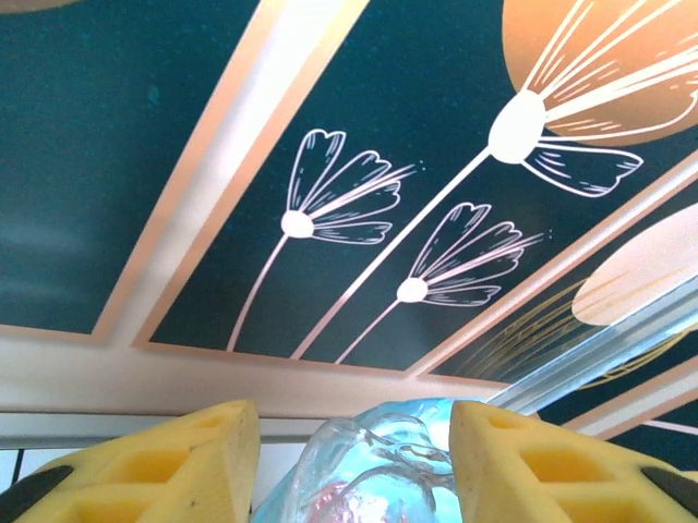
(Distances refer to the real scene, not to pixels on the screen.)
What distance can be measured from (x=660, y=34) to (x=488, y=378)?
1.610 ft

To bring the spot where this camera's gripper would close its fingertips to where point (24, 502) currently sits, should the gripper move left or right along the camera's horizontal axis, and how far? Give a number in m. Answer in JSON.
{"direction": "left", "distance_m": 0.043}

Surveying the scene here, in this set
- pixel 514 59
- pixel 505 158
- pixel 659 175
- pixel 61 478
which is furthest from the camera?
pixel 659 175

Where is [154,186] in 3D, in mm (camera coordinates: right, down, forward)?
(-111, -45, 248)

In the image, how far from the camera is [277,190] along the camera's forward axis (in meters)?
0.272

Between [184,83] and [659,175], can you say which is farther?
[659,175]

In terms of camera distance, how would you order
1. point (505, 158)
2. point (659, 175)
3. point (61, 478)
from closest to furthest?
1. point (61, 478)
2. point (505, 158)
3. point (659, 175)

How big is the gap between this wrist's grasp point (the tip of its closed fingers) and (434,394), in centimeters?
57.4

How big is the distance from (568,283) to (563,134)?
0.227 m

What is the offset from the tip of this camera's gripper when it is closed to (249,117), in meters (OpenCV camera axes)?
(-0.054, -0.113, 0.136)

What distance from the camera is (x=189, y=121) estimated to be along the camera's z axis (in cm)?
22.3

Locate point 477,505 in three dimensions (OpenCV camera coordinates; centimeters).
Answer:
(2.3, 4.3, 7.6)

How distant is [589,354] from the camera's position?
2.041 ft

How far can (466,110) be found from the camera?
0.861 feet

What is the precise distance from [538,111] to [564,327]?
37.7 cm

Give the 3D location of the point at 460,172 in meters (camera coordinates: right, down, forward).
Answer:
(0.080, -0.064, 0.301)

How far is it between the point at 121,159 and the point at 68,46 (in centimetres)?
5.9

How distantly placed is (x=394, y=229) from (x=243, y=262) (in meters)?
0.115

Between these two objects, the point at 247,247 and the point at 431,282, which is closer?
the point at 247,247

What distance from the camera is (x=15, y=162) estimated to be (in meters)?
0.216

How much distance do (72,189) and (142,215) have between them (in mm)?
39

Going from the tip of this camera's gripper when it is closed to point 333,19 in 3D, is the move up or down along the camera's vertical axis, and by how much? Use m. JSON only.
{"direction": "up", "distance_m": 0.150}

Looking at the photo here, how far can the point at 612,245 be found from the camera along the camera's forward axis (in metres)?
0.433

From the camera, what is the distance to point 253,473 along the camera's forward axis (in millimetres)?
90

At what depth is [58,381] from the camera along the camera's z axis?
14.52 inches

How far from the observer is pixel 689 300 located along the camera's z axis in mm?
546

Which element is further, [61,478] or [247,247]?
[247,247]
